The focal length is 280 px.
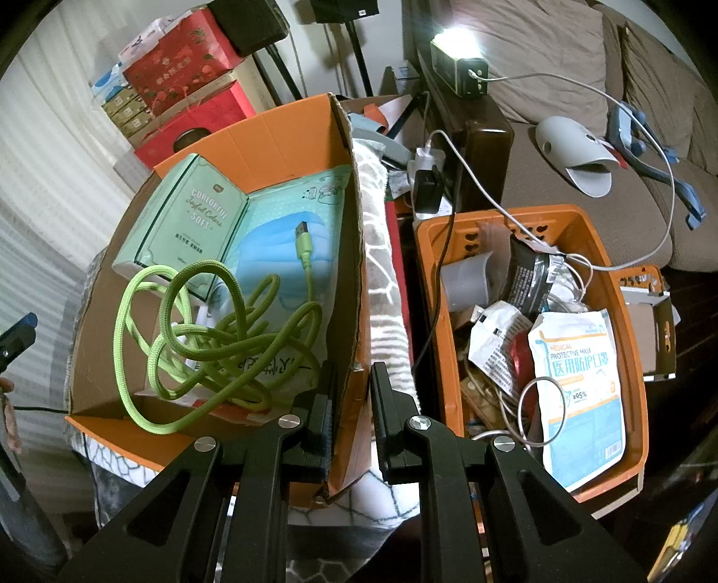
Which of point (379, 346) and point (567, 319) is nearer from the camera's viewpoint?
point (379, 346)

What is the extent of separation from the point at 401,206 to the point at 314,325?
39.1cm

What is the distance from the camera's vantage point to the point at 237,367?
0.152m

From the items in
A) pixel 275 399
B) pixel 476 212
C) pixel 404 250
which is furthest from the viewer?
pixel 404 250

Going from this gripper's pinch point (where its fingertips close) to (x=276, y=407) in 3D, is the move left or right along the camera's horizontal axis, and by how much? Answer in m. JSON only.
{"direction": "left", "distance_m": 0.049}

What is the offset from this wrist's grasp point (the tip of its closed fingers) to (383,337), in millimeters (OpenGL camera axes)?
(22, 8, -66)

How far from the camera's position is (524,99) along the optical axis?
1.541 feet

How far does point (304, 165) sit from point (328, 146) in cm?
3.6

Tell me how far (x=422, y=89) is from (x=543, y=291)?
0.651m

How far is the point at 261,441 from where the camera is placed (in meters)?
0.069

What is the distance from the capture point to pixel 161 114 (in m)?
0.494

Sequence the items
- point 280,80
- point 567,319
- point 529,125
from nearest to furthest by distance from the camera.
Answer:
point 567,319 < point 529,125 < point 280,80

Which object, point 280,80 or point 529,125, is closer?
point 529,125

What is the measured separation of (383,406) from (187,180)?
0.794 ft

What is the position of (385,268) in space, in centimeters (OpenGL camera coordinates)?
(2.8, 2.5, -22.7)

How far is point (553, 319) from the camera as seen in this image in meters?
0.214

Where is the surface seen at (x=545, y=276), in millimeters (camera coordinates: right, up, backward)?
(193, 21, -226)

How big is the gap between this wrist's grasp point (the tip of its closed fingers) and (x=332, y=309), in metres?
0.067

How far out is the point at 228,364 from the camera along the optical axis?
0.145 metres

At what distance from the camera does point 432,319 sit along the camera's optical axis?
268mm

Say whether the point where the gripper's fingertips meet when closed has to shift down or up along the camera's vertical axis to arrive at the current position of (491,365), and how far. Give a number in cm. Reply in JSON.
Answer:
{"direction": "down", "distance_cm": 2.6}

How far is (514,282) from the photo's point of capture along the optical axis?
0.809 ft

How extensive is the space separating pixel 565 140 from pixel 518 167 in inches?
5.52

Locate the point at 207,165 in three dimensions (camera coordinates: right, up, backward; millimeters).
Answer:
(-140, 129, -218)

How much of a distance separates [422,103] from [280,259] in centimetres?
60.7

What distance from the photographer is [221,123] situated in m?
0.509

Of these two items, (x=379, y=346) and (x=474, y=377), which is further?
(x=474, y=377)
